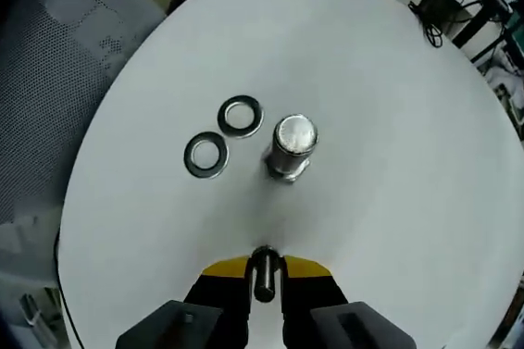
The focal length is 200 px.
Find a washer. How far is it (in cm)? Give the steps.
Location: (246, 100)
Edges: (218, 116), (262, 116)
Span in the image = 262 - 218 = 44 px
True span ≈ 3.5 cm
Depth = focal length × true span / span in the image = 200 × 3.5 / 44 = 15.9 cm
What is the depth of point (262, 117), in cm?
14.7
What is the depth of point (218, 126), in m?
0.15
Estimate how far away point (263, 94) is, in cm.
15.0
